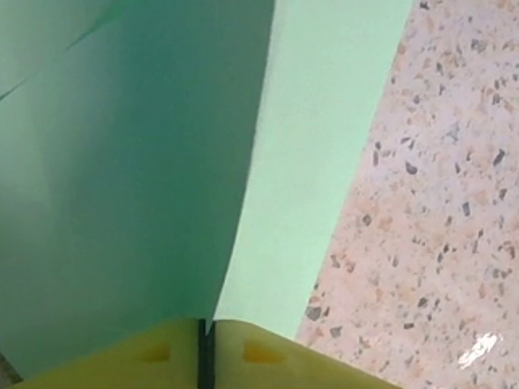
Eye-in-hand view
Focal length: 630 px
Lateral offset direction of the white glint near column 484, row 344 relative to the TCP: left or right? Right
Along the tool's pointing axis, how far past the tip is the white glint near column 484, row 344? 0.045m
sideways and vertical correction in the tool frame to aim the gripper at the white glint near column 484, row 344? Right 0.068m / down 0.045m
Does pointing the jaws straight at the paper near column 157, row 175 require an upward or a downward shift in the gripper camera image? Up
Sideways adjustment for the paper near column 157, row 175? Left 0.008m
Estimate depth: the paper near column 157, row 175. 0.102m
